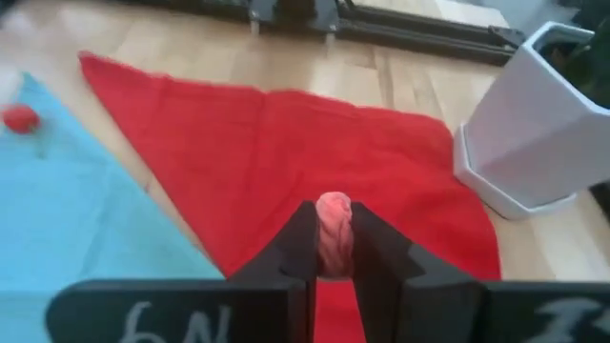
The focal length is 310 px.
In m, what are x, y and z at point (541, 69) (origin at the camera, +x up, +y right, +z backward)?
(0.076, 0.182, -0.233)

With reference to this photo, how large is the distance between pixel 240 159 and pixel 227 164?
1.4cm

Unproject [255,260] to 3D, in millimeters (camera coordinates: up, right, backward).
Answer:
(-20, -10, -66)

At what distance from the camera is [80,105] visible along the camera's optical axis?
1.028 feet

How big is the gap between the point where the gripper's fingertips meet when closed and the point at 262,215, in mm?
170

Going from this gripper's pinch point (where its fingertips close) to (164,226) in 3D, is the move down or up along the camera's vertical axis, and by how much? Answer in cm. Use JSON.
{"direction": "down", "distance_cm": 2.8}

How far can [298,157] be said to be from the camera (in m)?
0.312

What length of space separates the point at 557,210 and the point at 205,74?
42.7 centimetres

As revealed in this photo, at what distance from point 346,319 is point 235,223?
117 millimetres

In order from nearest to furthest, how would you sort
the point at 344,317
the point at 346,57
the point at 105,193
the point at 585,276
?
the point at 344,317 → the point at 105,193 → the point at 585,276 → the point at 346,57

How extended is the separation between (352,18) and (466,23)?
0.200 meters

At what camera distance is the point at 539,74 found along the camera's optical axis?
0.771 feet

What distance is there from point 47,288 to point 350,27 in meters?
0.445

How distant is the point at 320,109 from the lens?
352 mm

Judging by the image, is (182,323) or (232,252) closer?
(182,323)

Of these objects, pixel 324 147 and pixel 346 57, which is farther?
pixel 346 57

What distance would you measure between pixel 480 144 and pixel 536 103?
0.233 ft

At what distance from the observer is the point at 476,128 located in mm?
317

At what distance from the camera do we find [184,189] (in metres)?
0.274

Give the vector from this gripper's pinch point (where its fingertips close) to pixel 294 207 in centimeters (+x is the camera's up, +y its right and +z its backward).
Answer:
(-1.6, -1.8, -17.2)

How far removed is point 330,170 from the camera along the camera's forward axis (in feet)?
1.021

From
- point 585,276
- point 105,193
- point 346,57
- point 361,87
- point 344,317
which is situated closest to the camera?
point 344,317

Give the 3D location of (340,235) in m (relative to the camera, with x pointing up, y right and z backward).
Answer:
(-0.022, 0.012, -0.100)

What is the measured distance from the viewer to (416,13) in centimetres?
50.6

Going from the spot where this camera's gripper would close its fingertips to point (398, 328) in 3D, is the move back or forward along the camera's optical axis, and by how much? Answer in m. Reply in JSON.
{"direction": "back", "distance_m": 0.047}

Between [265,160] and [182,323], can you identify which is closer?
[182,323]

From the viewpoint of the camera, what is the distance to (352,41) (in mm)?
457
